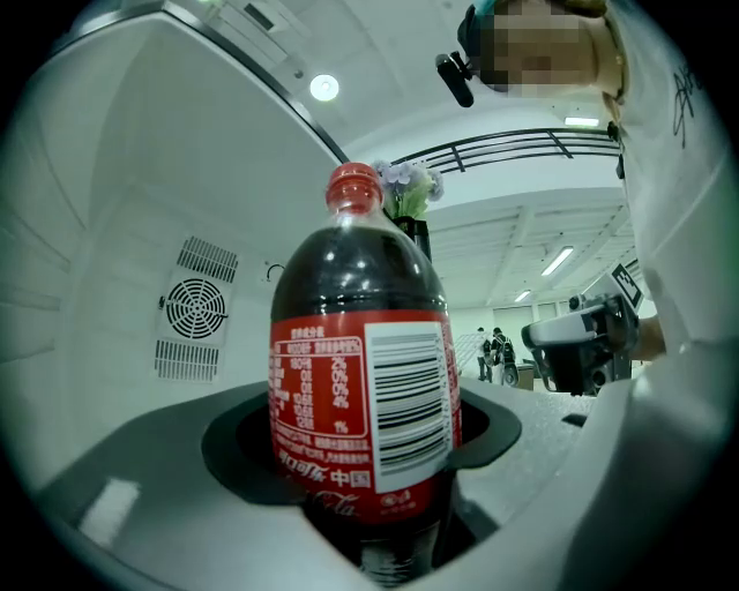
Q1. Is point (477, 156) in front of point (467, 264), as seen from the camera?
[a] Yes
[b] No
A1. a

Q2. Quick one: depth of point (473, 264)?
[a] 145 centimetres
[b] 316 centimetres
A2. b

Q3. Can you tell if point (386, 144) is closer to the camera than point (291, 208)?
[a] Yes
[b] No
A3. b

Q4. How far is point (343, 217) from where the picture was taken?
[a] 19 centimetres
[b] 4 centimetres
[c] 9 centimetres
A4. c

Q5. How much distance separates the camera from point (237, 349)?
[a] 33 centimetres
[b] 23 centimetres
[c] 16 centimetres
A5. b

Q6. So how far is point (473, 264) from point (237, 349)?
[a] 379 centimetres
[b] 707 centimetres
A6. a

